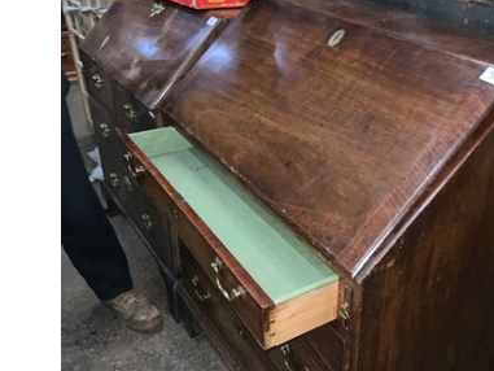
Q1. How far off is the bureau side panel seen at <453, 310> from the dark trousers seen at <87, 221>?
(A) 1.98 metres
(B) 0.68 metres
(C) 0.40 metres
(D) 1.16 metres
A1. D

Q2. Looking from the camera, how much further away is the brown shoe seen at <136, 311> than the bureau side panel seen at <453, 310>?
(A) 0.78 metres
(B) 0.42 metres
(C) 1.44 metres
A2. A

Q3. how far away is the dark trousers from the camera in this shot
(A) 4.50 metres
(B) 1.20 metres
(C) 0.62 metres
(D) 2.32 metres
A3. D

